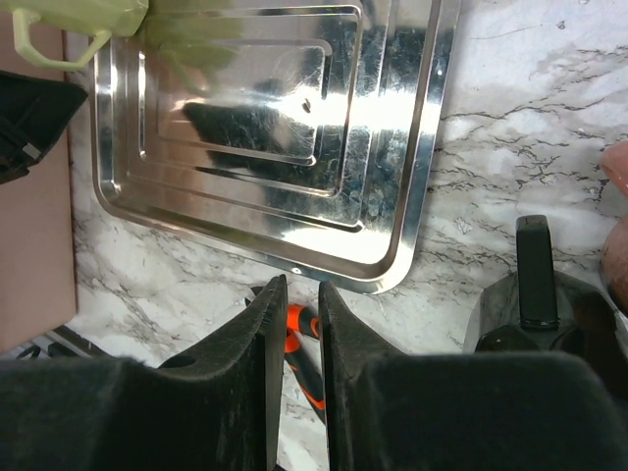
Measured in 3D, the distance from point (368, 251) to point (118, 268) is 30 centimeters.
From the lens, point (368, 251) is about 29 centimeters away.
Point (593, 171) is at a depth of 21 centimeters.
The camera depth at point (165, 322) is 41 centimeters.
From where the picture was taken, point (508, 41) is about 22 centimeters away.
Judging by eye, point (118, 268) is 44 centimeters from the camera.
